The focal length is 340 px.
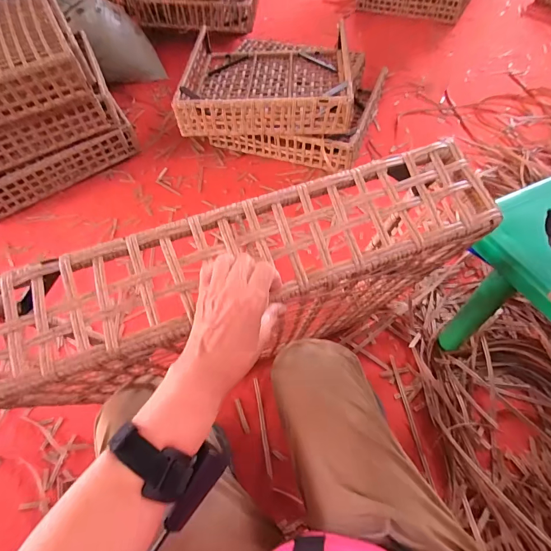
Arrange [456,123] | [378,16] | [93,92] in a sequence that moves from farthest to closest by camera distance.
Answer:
[378,16] > [456,123] > [93,92]

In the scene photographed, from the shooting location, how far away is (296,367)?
478mm

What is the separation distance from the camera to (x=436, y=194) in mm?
439

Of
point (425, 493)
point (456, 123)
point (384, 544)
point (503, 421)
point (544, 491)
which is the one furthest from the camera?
point (456, 123)

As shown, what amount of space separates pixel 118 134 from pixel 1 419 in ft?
3.48

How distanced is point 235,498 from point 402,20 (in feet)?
8.54

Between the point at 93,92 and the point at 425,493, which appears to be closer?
the point at 425,493

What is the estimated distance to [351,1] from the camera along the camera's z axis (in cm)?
214.5

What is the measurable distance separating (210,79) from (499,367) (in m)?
1.56

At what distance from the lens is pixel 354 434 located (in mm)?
416

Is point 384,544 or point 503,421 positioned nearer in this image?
point 384,544

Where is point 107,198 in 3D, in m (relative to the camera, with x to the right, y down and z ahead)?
(-0.659, -0.301, 1.337)

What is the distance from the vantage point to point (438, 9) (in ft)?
6.58

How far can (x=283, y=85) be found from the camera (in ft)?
4.80

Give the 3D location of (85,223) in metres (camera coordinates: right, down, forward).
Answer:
(-0.703, -0.192, 1.267)

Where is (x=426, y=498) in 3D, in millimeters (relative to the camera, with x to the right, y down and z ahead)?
(173, 257, 392)

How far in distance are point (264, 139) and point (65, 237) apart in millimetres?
834

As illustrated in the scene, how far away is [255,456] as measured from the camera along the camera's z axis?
82.8 centimetres

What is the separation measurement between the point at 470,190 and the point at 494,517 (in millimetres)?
744

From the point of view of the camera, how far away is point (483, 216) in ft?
1.42

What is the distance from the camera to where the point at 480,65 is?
1.81 m

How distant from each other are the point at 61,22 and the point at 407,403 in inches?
66.40

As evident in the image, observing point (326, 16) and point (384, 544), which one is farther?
point (326, 16)
